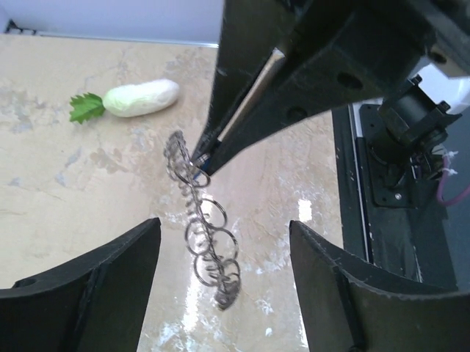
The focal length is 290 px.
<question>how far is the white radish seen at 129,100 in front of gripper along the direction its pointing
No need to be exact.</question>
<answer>33 cm</answer>
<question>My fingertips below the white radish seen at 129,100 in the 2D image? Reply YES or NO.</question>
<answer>YES</answer>
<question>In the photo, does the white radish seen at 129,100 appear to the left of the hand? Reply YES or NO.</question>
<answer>YES</answer>
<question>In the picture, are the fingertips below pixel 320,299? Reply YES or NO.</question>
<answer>NO</answer>
